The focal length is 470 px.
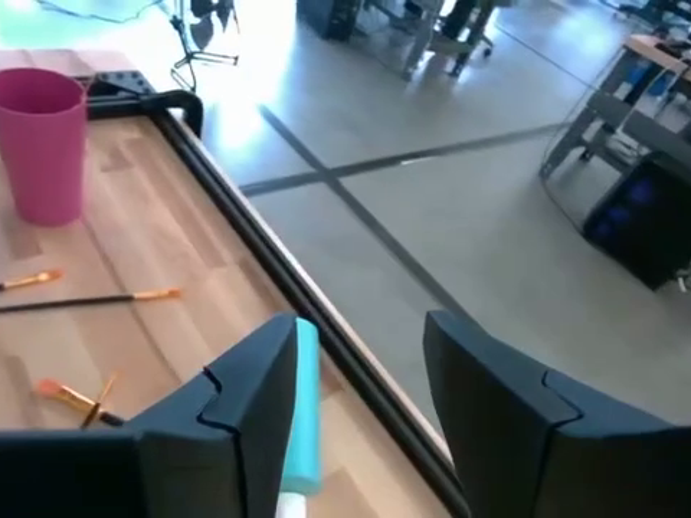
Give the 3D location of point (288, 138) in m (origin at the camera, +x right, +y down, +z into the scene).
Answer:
(-0.278, -0.584, 2.265)

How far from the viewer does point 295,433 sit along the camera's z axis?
0.333 meters

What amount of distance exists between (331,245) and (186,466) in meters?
1.786

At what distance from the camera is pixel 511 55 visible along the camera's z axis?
170.73 inches

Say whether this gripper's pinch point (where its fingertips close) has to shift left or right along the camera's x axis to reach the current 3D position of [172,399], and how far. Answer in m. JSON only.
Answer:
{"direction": "left", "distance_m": 0.031}

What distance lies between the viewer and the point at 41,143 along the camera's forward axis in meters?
0.378

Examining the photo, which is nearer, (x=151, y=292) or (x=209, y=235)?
(x=151, y=292)

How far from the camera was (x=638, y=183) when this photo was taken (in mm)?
2223

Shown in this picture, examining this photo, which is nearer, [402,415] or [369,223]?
[402,415]

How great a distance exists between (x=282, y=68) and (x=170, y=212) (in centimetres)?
255.5

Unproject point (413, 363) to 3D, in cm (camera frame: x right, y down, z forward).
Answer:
(22.3, 34.2, 155.5)

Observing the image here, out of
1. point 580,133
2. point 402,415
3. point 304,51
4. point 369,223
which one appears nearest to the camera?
point 402,415

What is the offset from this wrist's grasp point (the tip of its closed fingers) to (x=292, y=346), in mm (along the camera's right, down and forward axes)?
(-17, 0, -16)

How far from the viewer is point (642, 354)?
195.1cm

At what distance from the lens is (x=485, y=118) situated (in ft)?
10.281

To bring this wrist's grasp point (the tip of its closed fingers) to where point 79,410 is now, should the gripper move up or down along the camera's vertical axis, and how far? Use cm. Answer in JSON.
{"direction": "down", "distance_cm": 9.5}

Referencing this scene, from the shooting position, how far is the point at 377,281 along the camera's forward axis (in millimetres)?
1769

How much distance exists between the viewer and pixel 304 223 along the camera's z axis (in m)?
1.865

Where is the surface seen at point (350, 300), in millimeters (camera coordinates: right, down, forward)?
(16, 144, 1661)

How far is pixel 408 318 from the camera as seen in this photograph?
1684mm

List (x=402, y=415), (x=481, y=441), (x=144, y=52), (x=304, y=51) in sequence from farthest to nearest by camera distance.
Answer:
(x=304, y=51), (x=144, y=52), (x=402, y=415), (x=481, y=441)

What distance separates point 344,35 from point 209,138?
1.792 m

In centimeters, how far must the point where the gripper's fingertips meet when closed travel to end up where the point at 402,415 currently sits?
32.4

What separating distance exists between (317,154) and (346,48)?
4.899 feet

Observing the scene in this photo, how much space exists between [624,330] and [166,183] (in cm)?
207.6

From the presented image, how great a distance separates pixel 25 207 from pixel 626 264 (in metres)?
2.562

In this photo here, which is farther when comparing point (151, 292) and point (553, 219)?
point (553, 219)
